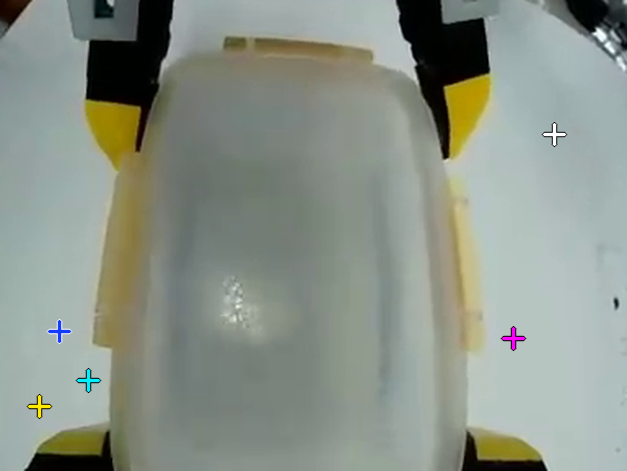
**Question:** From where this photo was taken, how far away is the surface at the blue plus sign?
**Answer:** I'd say 13.6 cm.

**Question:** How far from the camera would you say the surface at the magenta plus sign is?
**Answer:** I'd say 18.0 cm.

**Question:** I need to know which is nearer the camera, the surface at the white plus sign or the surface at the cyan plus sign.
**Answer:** The surface at the cyan plus sign is closest.

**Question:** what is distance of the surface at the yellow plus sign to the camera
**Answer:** Somewhere near 11.9 cm.

